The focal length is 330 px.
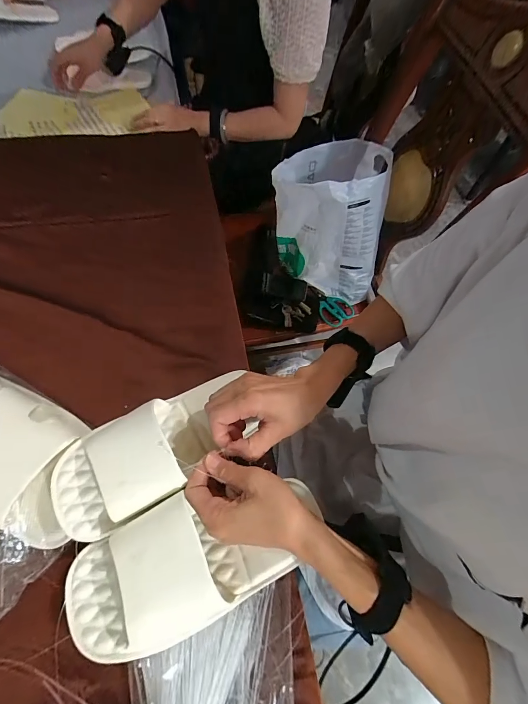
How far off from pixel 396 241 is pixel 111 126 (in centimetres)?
73.6

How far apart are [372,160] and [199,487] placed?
886mm

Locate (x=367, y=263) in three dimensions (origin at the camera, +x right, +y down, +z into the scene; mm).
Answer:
(252, -214, 800)

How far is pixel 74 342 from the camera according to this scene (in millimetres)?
409

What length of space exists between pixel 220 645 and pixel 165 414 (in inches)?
8.50

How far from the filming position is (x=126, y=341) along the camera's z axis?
411 mm

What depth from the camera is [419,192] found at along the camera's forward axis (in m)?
0.72

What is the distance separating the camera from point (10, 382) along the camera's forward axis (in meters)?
0.37

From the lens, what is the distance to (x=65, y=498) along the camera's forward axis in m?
0.31

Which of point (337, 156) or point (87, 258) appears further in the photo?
point (337, 156)

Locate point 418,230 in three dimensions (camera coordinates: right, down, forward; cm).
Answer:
(34.1, -26.7, 72.6)

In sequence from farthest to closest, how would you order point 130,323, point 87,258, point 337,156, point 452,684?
point 337,156
point 87,258
point 130,323
point 452,684

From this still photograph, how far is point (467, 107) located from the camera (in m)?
0.58

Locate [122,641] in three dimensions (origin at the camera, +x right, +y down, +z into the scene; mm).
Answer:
(-115, 235, 267)

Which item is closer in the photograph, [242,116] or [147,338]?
[147,338]

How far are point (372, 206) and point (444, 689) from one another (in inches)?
28.30

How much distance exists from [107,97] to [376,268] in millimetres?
786

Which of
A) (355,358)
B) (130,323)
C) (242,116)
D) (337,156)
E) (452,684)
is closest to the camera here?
(452,684)

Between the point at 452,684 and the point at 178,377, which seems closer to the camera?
the point at 452,684

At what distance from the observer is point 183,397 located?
386 millimetres

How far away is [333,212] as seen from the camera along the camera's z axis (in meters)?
0.69

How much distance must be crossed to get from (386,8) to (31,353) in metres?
1.03

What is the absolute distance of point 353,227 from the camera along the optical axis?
71.9cm
